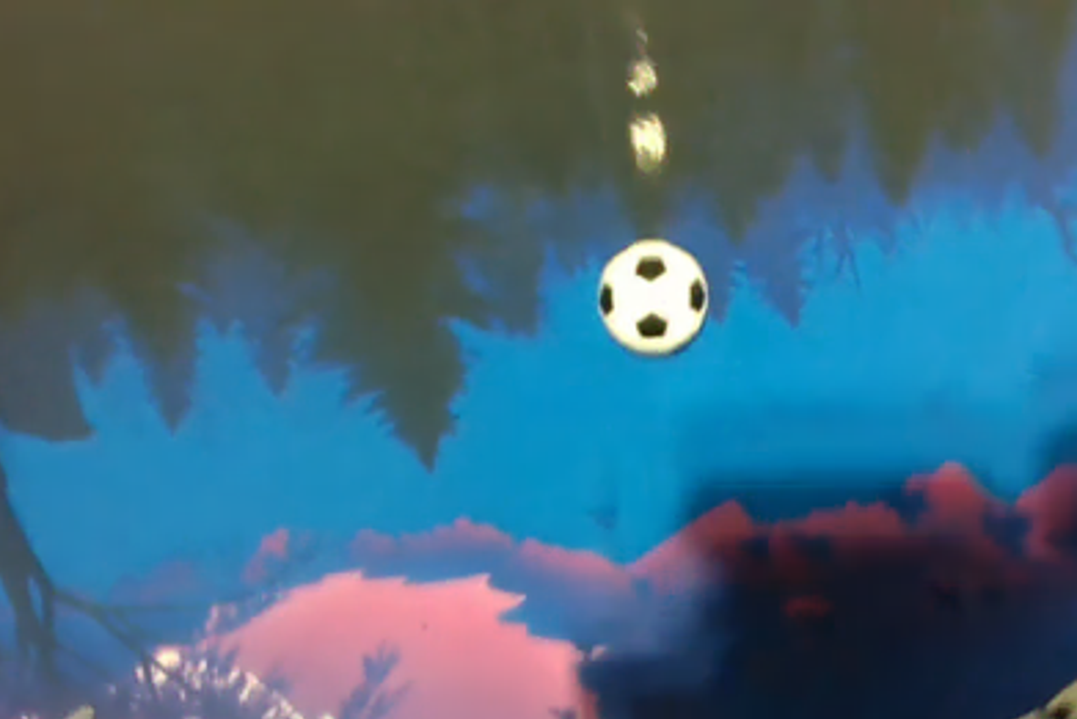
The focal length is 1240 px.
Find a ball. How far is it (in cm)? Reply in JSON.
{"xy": [654, 276], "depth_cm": 39.1}
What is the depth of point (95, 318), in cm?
43.3
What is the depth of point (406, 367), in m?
0.431
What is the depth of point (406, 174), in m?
0.417
